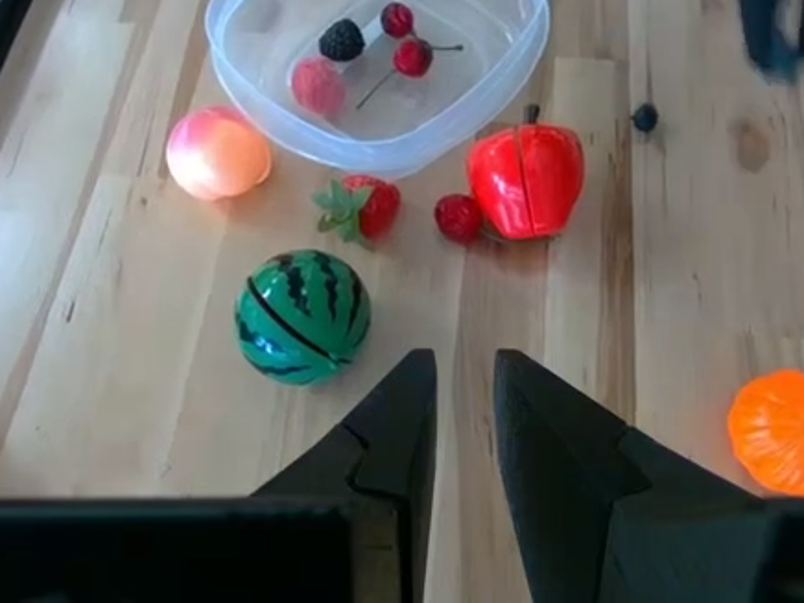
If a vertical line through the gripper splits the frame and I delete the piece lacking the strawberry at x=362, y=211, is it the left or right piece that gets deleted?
Right

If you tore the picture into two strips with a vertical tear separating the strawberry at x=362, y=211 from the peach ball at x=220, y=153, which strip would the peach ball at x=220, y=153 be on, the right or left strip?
Left

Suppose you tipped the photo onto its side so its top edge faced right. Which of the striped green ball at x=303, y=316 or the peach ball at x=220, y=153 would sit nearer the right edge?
The peach ball

